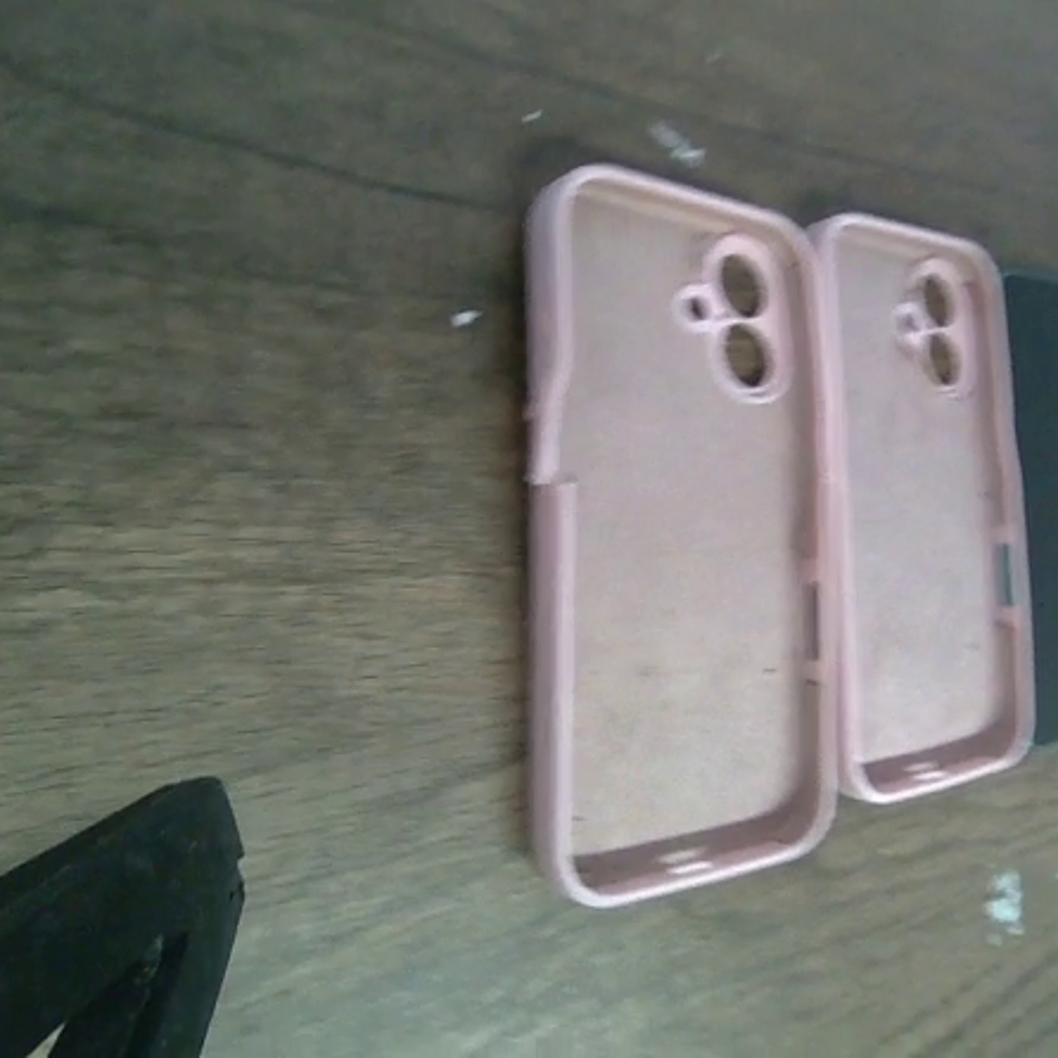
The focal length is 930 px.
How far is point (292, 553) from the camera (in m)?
0.163
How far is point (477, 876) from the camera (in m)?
0.180
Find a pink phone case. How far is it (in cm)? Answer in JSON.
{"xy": [679, 368], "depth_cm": 21.3}
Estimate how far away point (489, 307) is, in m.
0.190
